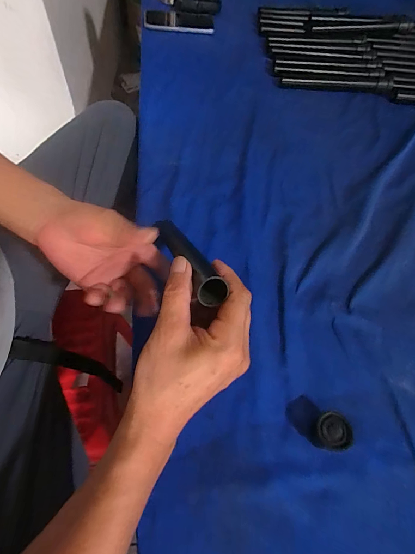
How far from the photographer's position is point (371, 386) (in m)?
0.349

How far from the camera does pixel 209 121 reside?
1.870 feet

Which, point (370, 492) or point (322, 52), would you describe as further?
point (322, 52)

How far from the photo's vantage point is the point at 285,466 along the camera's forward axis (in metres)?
0.301

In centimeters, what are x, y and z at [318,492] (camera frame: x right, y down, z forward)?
(10.7, 20.7, 29.7)

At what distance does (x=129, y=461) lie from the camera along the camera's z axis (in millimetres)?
211

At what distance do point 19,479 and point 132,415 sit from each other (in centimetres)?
21.8

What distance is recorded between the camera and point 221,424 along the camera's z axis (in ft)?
1.050

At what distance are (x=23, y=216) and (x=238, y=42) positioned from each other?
2.238 feet

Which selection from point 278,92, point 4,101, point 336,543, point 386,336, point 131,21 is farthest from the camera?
point 131,21

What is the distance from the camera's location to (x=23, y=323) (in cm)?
42.8

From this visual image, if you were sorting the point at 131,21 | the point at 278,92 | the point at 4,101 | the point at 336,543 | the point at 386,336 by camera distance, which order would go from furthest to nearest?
the point at 131,21 > the point at 4,101 > the point at 278,92 > the point at 386,336 > the point at 336,543

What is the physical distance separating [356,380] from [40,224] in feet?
1.257

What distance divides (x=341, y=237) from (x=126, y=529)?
41.8 centimetres

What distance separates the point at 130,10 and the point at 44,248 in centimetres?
184.9

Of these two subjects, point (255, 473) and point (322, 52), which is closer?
point (255, 473)

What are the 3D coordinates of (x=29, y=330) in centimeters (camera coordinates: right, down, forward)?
(-25.4, 7.6, 43.7)

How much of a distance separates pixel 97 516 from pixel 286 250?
13.84 inches

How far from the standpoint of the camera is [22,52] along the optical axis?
94.0cm

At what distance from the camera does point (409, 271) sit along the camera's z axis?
432 mm

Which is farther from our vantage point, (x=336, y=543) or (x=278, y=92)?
(x=278, y=92)

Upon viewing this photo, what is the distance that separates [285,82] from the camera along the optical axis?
63.1 centimetres

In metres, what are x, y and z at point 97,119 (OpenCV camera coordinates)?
(-0.190, -0.273, 0.523)
